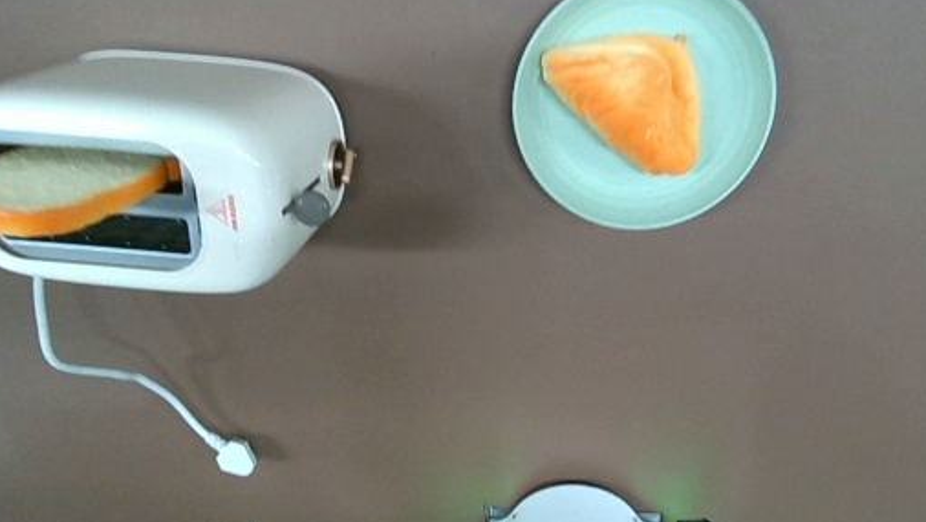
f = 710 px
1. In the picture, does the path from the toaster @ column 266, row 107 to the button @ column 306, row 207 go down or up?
down
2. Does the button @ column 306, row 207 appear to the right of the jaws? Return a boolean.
false
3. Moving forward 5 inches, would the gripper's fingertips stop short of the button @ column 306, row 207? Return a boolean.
true
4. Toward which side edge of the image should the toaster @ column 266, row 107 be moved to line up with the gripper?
right
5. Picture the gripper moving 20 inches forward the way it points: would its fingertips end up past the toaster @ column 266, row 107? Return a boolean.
true
